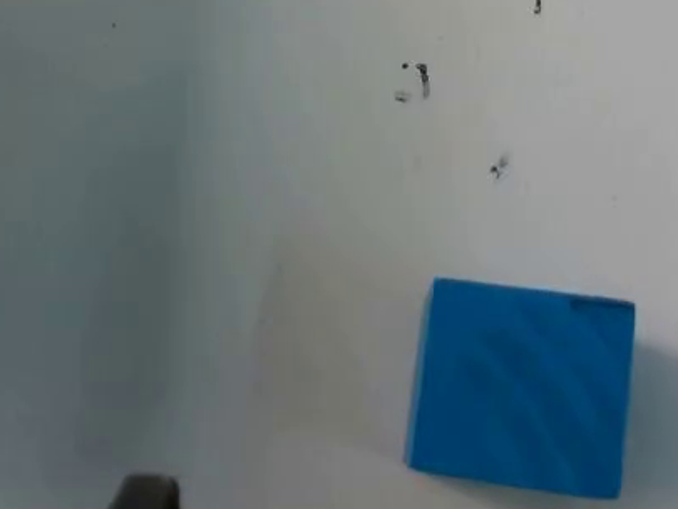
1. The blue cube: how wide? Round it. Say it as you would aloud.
five centimetres
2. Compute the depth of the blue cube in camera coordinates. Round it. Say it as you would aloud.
twenty-five centimetres
